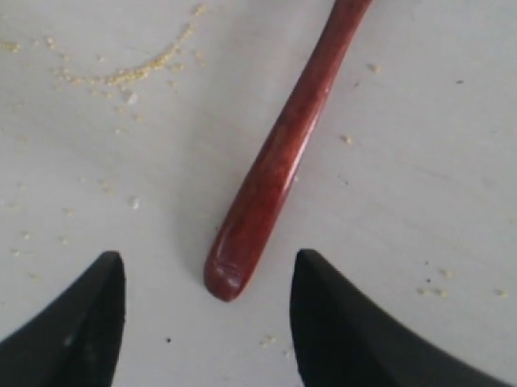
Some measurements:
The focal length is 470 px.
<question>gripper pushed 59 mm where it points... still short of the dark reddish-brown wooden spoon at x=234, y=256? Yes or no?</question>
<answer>No.</answer>
